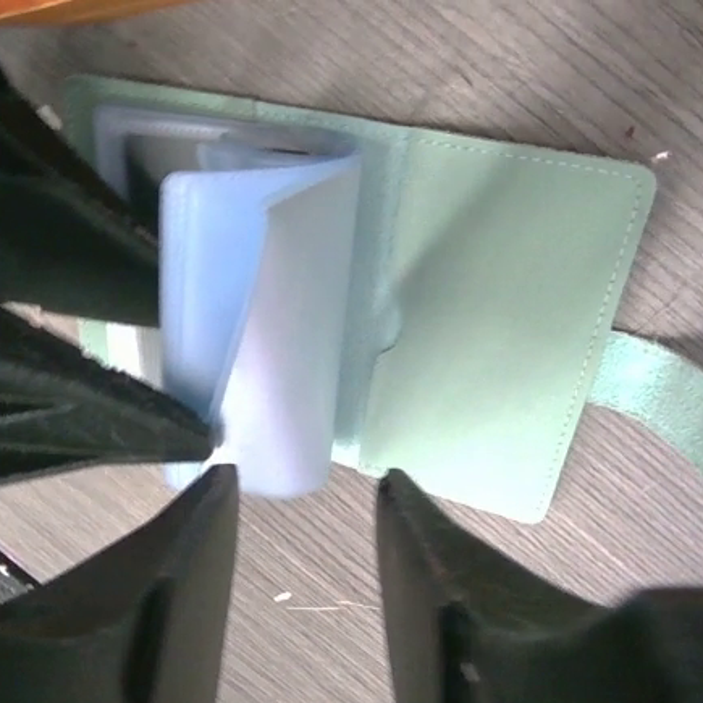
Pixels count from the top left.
Say how far the tool tip is from the card holder at pixel 498,225. Report lengths in m. Number only. 0.085
